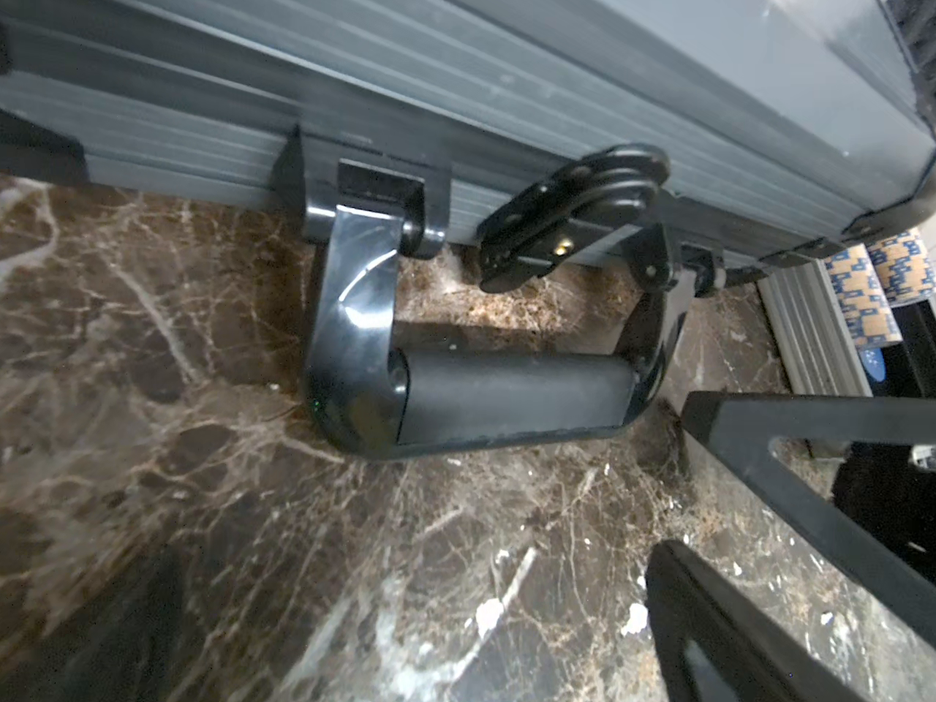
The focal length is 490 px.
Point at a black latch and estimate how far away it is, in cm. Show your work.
Pixel: (564, 217)
Endpoints: (477, 264), (668, 155)
Size in pixels = sqrt((668 - 477)**2 + (264 - 155)**2) = 220 px
Actual size ~ 5.6 cm
Distance from the camera = focal length * actual size / size in pixels = 490 * 5.6 / 220 = 12.5 cm
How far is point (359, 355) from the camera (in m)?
0.108
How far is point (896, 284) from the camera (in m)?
0.350
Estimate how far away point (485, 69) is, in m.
0.087
